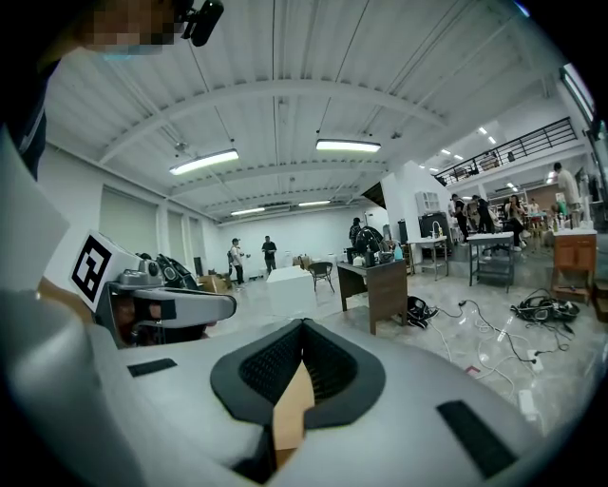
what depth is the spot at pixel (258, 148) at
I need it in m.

~2.17 meters

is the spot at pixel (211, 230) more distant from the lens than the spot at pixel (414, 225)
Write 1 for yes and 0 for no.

1

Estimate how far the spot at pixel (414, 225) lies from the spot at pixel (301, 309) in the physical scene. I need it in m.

~3.13 meters

